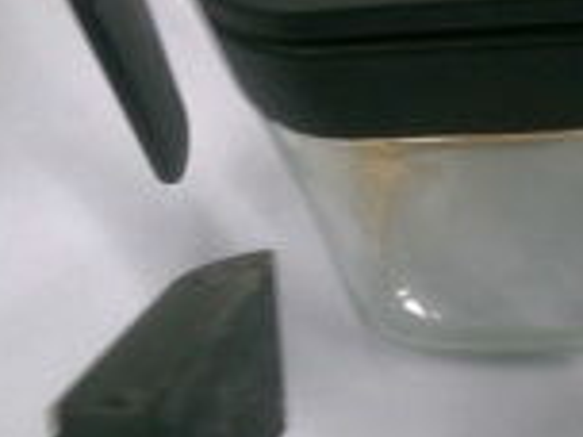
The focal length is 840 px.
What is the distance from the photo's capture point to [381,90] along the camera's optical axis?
0.296 ft

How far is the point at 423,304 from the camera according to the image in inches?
6.29

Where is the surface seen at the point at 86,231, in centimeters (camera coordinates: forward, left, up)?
(19.3, 4.2, -0.3)

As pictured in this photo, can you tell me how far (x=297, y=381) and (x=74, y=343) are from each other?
4.7cm

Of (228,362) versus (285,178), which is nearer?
(228,362)

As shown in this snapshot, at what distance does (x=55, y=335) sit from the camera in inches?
7.11

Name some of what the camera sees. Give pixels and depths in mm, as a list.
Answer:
- jar (538, 216): 162 mm

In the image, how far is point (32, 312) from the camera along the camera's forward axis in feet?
0.608

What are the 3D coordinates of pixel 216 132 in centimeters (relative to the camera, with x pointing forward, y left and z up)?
(19.9, 1.6, 1.9)

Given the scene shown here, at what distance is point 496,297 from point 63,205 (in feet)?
0.325

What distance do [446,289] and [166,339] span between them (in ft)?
0.291

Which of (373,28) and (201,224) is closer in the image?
(373,28)

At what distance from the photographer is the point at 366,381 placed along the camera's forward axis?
0.155m

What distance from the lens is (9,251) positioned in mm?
196

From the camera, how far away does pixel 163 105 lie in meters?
0.160

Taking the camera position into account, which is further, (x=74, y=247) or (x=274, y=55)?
(x=74, y=247)

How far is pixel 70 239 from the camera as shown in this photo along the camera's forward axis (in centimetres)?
19.3

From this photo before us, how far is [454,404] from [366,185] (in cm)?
5.3
